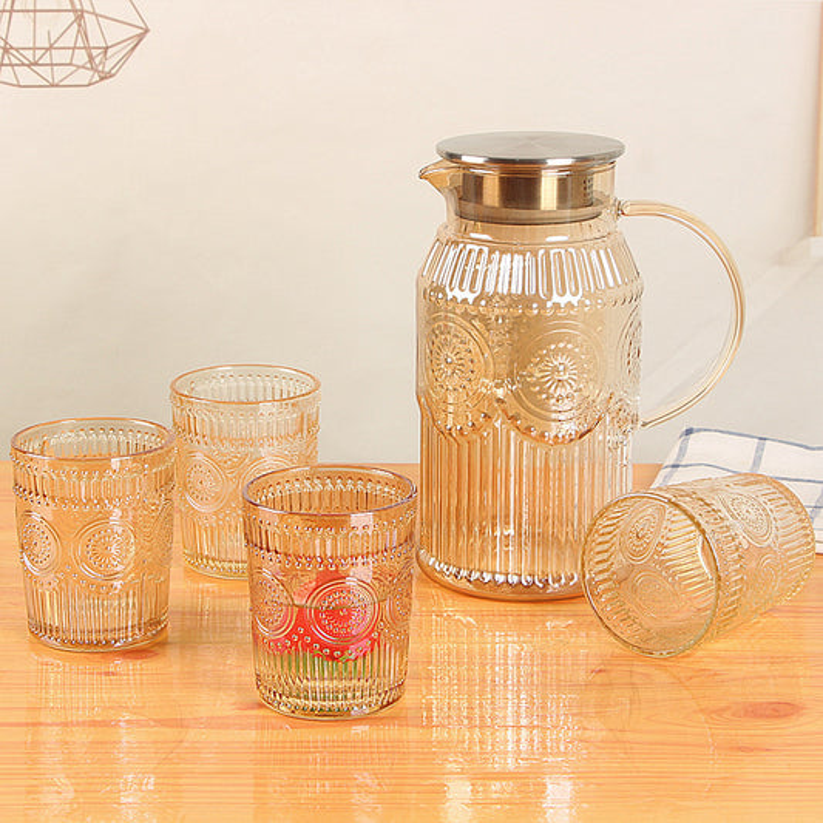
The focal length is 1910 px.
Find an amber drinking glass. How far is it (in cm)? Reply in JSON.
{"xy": [331, 589], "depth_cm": 88.0}
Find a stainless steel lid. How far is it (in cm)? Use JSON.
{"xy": [528, 175], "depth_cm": 97.7}
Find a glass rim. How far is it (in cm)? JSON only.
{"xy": [332, 468], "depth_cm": 95.3}
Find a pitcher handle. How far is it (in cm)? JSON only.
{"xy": [735, 301], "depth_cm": 105.9}
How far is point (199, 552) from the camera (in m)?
1.066
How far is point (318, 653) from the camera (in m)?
0.885
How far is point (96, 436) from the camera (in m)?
1.000
